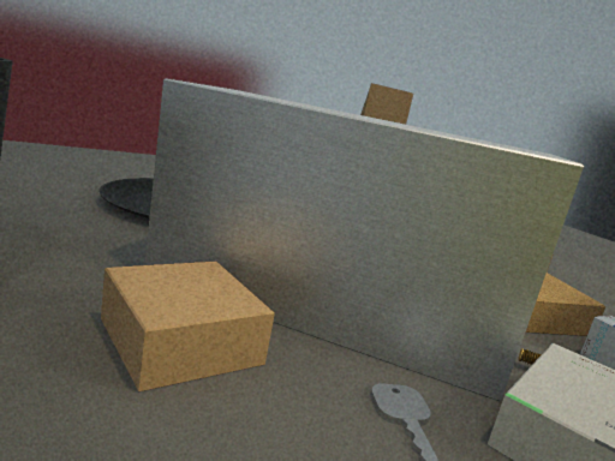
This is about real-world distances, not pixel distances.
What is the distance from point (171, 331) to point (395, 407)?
10.2cm
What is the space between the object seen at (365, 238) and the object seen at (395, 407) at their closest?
2.1cm
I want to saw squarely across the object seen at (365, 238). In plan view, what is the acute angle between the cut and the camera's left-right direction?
73°
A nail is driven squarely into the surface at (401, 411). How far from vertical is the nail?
0°
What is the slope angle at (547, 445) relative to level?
90°
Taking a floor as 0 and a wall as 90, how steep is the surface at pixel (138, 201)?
0°
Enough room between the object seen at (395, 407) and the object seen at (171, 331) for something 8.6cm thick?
nope
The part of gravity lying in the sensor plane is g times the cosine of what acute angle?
16°
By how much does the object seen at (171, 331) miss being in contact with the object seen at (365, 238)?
0.6cm
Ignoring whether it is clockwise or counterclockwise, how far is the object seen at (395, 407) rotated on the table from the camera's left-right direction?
82°
